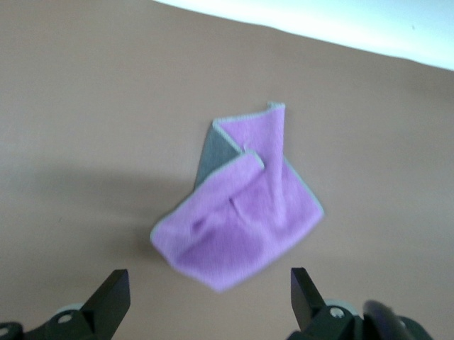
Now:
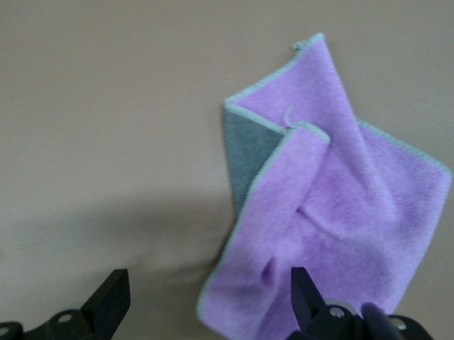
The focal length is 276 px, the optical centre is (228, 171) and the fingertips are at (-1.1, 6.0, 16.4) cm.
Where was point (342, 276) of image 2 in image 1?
[239, 244]
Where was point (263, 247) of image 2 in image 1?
[201, 211]
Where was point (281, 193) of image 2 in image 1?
[223, 186]
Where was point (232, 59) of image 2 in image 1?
[228, 96]
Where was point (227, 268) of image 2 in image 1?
[176, 215]
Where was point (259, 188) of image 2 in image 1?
[212, 179]
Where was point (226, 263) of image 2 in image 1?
[177, 212]
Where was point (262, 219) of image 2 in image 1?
[206, 197]
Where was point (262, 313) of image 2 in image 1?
[186, 245]
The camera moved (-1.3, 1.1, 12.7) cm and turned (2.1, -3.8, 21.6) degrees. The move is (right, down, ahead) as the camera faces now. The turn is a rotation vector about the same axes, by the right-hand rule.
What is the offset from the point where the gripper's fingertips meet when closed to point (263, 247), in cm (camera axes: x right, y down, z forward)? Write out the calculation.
In image 1: (201, 211)
Lens distortion: small
Without the rotation = (201, 211) rotated by (-2.1, 3.8, -21.6) degrees = (237, 225)
Disparity in x = 237 - 263 = -26 px
Pixels from centre = 237 - 228 = 9 px
Depth = (focal length × move right - pixels from centre × move ahead) / disparity = (276 × (-1.3) - 9 × 12.7) / (-26) = (-358.8 - 114.3) / (-26) = -473.1 / (-26) = 18.2 cm
Right of the camera = (x - centre x) × depth / focal length = (263 - 228) × 18.2 / 276 = 2.3 cm
Down from the camera = (y - centre y) × depth / focal length = (247 - 171) × 18.2 / 276 = 5.0 cm
From the fingertips = (right, down, depth) - fingertips = (2.3, 5.0, 18.2) - (-1.1, 6.0, 16.4) = (3.4, -1.0, 1.8) cm
Would the fingertips close on that exact spot? no
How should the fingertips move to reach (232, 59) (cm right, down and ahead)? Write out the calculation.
In image 1: (228, 96)
Lens distortion: small
Without the rotation = (228, 96) rotated by (-2.1, 3.8, -21.6) degrees = (220, 108)
Disparity in y = 108 - 59 = 49 px
Pixels from centre = 108 - 171 = -63 px
Depth = (focal length × move down - pixels from centre × move ahead) / disparity = (276 × 1.1 - (-63) × 12.7) / 49 = (303.6 - (-800.1)) / 49 = 1103.7 / 49 = 22.5 cm
Right of the camera = (x - centre x) × depth / focal length = (232 - 228) × 22.5 / 276 = 0.3 cm
Down from the camera = (y - centre y) × depth / focal length = (59 - 171) × 22.5 / 276 = -9.1 cm
From the fingertips = (right, down, depth) - fingertips = (0.3, -9.1, 22.5) - (-1.1, 6.0, 16.4) = (1.4, -15.1, 6.1) cm
Would the fingertips close on that exact spot? no
